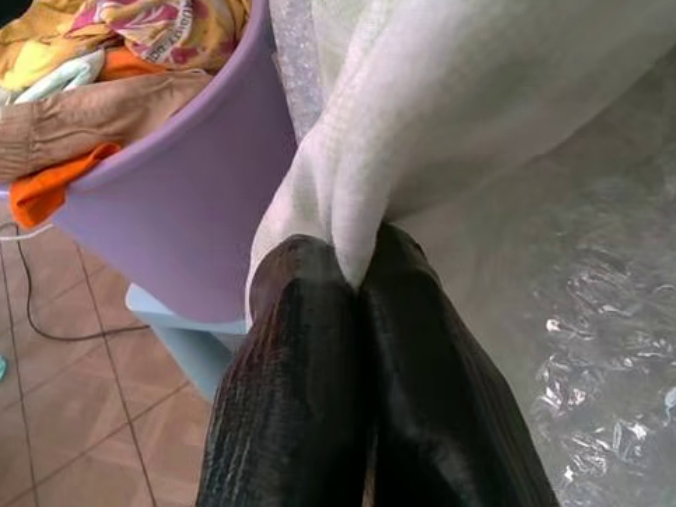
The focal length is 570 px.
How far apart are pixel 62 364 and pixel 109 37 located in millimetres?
818

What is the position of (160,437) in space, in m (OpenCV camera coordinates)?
(-0.298, 0.306, 0.958)

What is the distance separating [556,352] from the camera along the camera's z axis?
12.7 centimetres

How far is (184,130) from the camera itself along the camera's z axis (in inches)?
16.72

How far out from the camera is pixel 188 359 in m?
0.867

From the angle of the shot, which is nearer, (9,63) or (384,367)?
(384,367)

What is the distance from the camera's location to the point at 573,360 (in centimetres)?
12.6

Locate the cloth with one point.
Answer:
(472, 52)

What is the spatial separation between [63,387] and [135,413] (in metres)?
0.184

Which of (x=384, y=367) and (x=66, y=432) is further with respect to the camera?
(x=66, y=432)

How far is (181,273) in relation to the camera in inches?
22.42

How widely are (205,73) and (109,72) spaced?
0.281 feet

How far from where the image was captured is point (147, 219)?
0.479 m

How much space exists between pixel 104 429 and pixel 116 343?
16.2 centimetres

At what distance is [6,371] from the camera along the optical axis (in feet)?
3.733

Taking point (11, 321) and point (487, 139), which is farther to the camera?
point (11, 321)

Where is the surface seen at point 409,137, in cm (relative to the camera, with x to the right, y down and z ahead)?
(0.8, -1.3, 6.5)

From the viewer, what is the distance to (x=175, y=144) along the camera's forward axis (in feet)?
1.406
